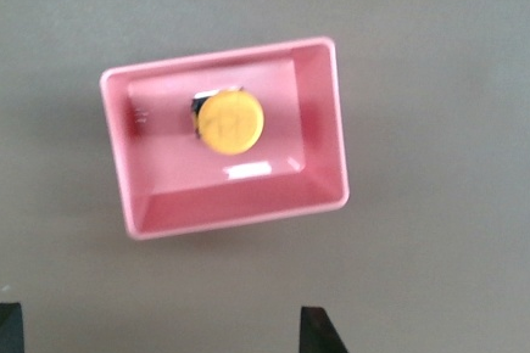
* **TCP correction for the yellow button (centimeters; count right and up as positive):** +3, +6
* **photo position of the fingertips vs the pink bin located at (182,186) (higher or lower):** lower
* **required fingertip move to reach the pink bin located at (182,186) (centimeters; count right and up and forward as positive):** +0, +0, +21
